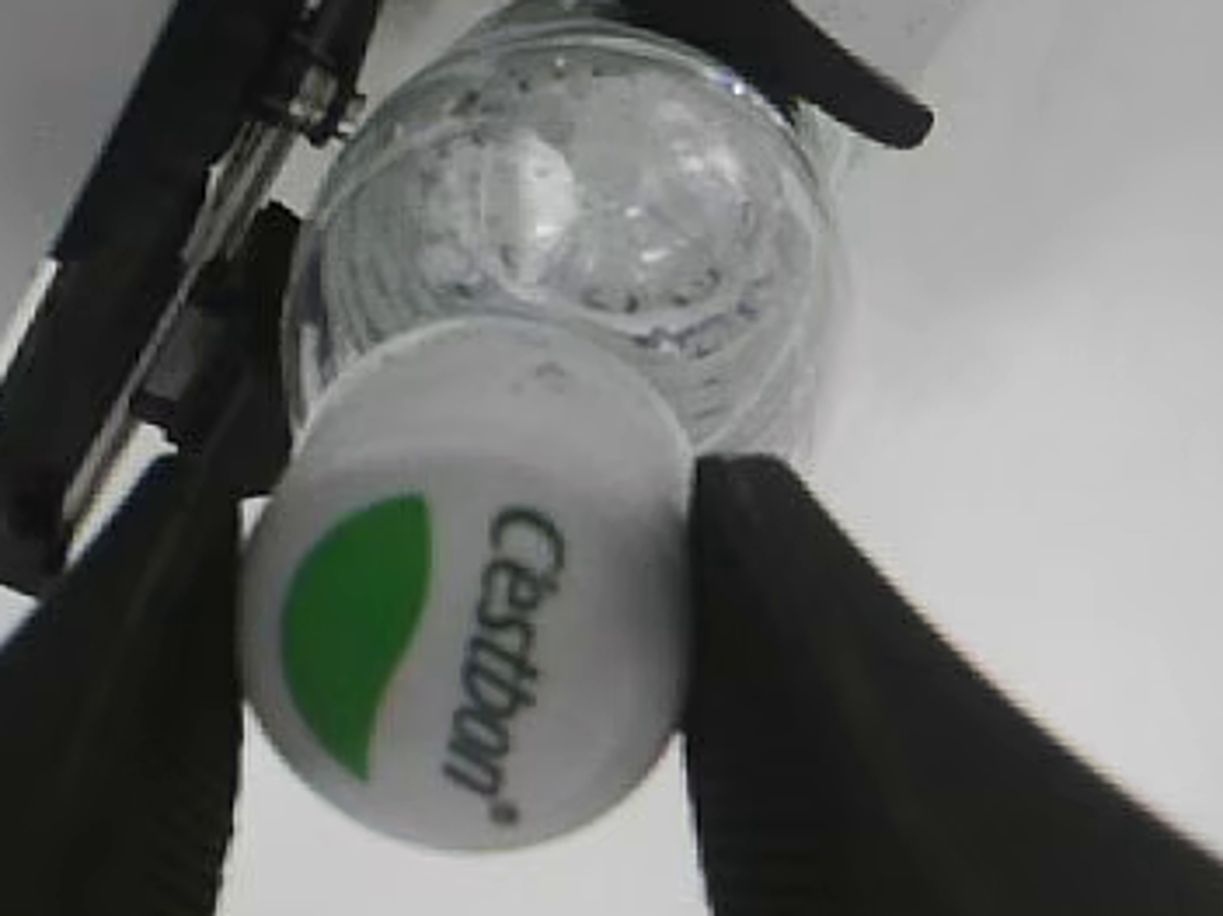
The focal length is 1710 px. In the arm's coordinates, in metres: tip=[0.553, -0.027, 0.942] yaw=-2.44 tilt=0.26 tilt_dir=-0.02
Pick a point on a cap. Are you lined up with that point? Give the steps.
Cap: pixel (465, 635)
Going straight down, the gripper lands at: (473, 583)
Offset right in the image: about 0.002 m
Offset up in the image: about 0.002 m
Image right, in the arm's axes = (cos(yaw), sin(yaw)) = (cos(-2.44), sin(-2.44)) = (-0.764, -0.645)
Image up, in the arm's axes = (-sin(yaw), cos(yaw)) = (0.645, -0.764)
Move = offset right * image right + offset up * image up = 0.002 * (-0.764, -0.645) + 0.002 * (0.645, -0.764) = (0.000, -0.003) m
New position = tip + move = (0.553, -0.027) + (0.000, -0.003) = (0.553, -0.030) m
Distance to move = sqrt(0.000^2 + (-0.003)^2) = 0.003 m
Lined up (within 0.02 m)? 0.003 < 0.02, so yes
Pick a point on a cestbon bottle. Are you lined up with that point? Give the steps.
Cestbon bottle: pixel (569, 238)
Going straight down, the gripper lands at: (473, 583)
Offset right in the image: about -0.001 m
Offset up in the image: about 0.010 m
Image right, in the arm's axes = (cos(yaw), sin(yaw)) = (cos(-2.44), sin(-2.44)) = (-0.764, -0.645)
Image up, in the arm's axes = (-sin(yaw), cos(yaw)) = (0.645, -0.764)
Move = offset right * image right + offset up * image up = -0.001 * (-0.764, -0.645) + 0.010 * (0.645, -0.764) = (0.007, -0.007) m
New position = tip + move = (0.553, -0.027) + (0.007, -0.007) = (0.560, -0.034) m
Distance to move = sqrt(0.007^2 + (-0.007)^2) = 0.010 m
Lined up (within 0.02 m)? 0.010 < 0.02, so yes
